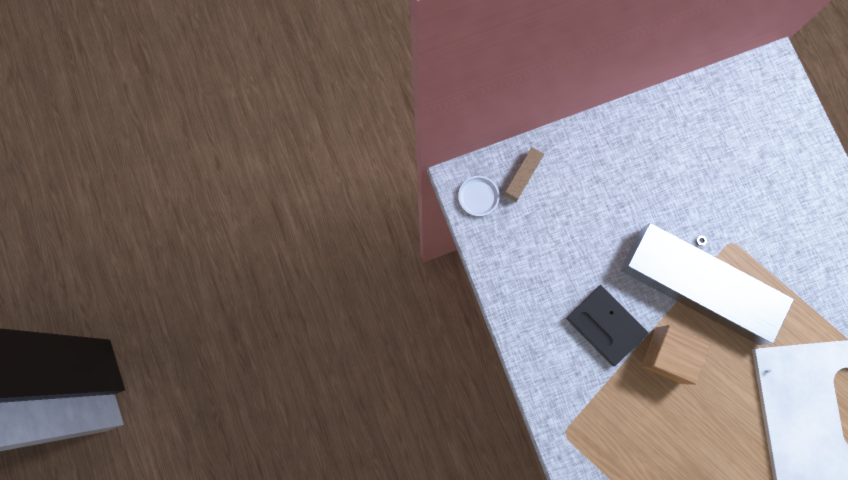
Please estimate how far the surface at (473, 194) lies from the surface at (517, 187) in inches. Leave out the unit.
2.6
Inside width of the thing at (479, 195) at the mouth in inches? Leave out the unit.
2.2
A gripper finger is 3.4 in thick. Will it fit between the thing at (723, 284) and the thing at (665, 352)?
No.
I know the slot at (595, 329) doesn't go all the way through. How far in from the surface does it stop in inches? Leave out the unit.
0.2
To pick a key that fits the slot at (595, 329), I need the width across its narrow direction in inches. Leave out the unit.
0.6
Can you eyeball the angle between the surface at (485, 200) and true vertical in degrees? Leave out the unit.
90
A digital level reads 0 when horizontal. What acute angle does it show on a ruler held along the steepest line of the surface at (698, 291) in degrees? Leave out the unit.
0
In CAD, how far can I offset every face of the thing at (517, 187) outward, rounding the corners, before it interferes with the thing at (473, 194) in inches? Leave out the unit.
0.3
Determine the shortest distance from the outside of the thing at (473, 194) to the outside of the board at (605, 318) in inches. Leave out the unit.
7.2
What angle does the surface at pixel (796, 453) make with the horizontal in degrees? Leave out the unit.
0
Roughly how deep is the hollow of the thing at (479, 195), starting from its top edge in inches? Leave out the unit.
0.3
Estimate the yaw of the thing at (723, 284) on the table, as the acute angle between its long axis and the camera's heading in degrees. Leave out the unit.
60
